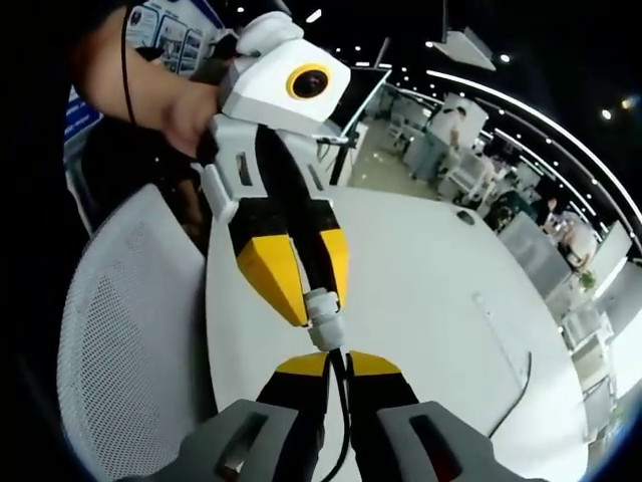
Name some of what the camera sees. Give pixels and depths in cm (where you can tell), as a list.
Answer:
- gland (323, 314): 10.6 cm
- thin black cable (342, 397)

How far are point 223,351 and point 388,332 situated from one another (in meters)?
0.255

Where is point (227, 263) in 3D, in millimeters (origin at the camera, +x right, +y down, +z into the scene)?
(-174, 23, 330)

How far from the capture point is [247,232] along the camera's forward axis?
95 millimetres

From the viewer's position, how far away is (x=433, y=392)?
25.7 cm

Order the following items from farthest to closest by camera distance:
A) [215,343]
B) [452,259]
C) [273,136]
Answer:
[452,259]
[215,343]
[273,136]

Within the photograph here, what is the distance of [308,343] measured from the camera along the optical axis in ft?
0.908

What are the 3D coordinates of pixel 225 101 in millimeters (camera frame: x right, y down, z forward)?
(-64, -90, 95)

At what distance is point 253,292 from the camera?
12.11 inches

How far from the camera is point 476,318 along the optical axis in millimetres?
402

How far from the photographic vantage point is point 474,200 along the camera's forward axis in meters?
2.523

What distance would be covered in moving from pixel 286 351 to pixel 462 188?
10.080ft

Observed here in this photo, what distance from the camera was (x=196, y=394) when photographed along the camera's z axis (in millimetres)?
180

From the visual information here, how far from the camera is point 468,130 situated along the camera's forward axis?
133.11 inches

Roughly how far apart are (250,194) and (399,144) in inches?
190.05

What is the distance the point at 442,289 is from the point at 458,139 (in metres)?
3.465

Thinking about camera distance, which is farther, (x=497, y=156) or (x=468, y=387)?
(x=497, y=156)

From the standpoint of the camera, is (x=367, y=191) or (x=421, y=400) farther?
(x=367, y=191)
